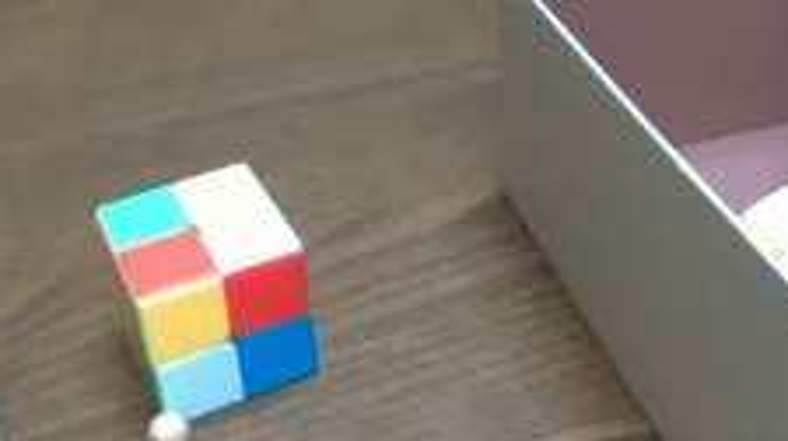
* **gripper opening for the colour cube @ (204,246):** 5.0 cm.
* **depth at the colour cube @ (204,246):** 32.4 cm.
